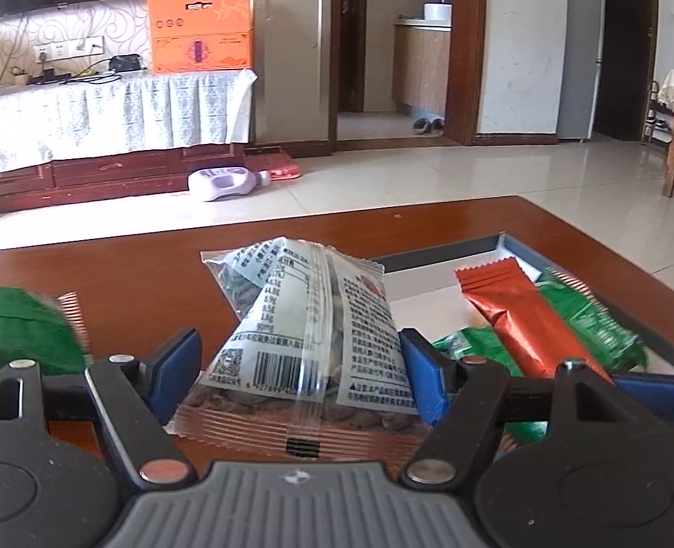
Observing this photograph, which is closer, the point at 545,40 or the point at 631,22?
the point at 545,40

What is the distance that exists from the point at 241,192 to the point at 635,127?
4.06 meters

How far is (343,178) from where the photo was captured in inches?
80.87

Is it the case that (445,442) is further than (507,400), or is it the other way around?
(507,400)

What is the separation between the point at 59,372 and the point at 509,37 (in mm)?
3098

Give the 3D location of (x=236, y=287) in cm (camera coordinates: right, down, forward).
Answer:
(-3.1, 0.4, 13.7)

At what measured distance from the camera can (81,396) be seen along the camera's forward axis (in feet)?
0.28

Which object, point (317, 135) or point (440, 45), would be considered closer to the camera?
point (317, 135)

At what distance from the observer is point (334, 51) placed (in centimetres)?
216.1

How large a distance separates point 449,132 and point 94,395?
10.152ft

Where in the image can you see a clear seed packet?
[306,330]

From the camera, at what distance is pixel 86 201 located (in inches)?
67.24

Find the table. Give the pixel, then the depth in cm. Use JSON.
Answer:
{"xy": [119, 276], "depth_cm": 37.7}

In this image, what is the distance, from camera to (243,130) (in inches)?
70.09

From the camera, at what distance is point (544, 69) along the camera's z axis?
274.8 cm

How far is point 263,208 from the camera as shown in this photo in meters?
1.72

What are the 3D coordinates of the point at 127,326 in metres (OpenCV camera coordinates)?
(-0.158, 0.043, 0.317)

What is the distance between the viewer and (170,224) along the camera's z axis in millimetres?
1550

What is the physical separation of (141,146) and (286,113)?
2.729ft
